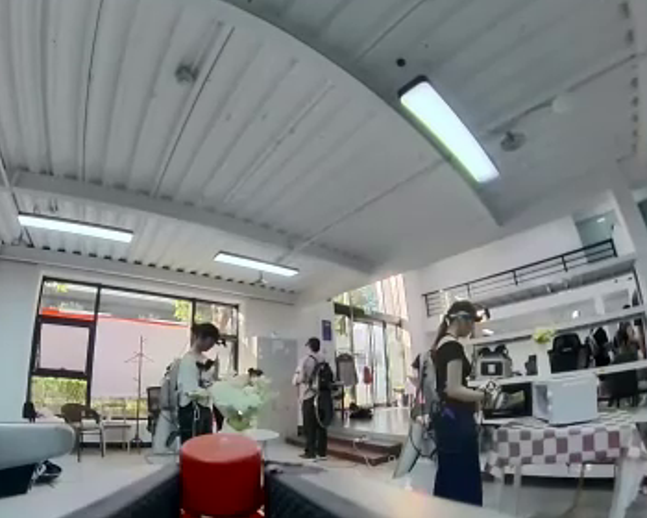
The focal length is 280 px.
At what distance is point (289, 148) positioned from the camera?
7.797 ft

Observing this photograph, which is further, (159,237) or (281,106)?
(159,237)

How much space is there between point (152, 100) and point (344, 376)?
193.90 inches

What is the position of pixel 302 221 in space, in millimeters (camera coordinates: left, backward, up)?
(241, -3415, 453)

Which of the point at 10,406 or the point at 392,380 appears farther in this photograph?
the point at 392,380

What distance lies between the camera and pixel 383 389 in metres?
5.336

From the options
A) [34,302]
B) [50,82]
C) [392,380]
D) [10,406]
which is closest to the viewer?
[50,82]

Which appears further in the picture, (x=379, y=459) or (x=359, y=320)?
(x=359, y=320)

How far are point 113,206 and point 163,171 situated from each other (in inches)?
24.51

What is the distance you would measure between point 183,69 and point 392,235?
3.070 metres

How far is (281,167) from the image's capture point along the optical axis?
256.5 centimetres

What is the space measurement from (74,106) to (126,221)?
1623 mm

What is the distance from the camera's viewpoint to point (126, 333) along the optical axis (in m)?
3.324

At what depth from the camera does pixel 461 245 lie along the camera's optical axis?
159.95 inches

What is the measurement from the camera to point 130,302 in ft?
11.576

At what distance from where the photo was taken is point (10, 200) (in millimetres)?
1804

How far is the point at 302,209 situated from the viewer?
3.222 meters

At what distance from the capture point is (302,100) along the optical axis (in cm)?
196.8

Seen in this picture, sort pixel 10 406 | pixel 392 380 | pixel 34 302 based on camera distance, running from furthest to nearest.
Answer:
pixel 392 380 → pixel 34 302 → pixel 10 406

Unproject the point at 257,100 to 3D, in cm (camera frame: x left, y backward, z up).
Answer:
(39.1, -189.6, 113.5)

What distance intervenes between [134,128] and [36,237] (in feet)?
8.355

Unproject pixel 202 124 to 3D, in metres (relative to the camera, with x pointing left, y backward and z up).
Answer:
(0.841, -1.956, 1.064)

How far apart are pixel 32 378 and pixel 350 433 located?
4954 millimetres
